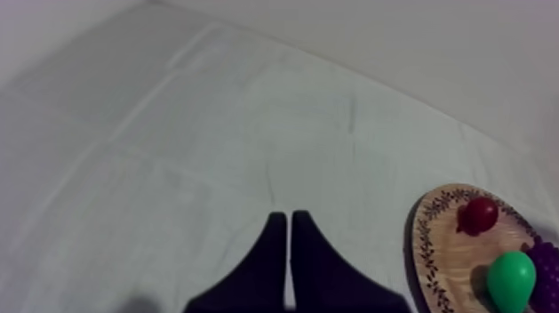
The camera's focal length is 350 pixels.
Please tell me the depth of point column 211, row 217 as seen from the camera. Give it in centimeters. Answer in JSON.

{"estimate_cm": 33.9}

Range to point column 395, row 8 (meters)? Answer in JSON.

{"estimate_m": 0.562}

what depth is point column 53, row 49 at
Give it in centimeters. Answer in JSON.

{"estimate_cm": 46.5}

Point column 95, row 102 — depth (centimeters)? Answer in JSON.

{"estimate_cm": 41.5}

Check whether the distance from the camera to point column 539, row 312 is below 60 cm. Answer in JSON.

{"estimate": true}

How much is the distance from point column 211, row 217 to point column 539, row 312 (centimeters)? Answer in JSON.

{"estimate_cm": 41.6}

